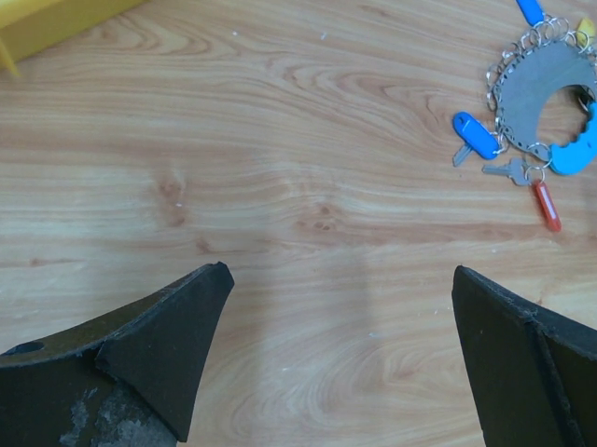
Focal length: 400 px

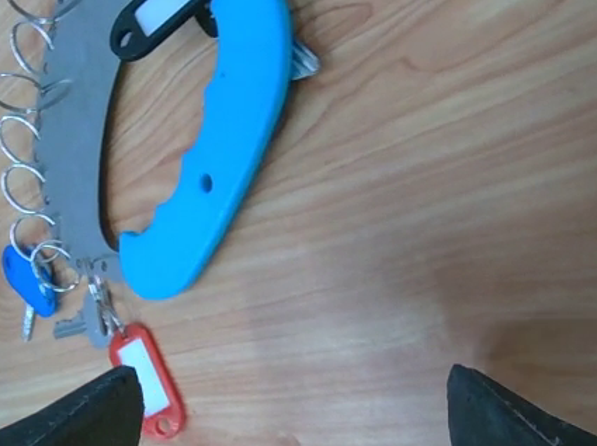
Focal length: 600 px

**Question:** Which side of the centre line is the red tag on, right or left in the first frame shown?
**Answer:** Right.

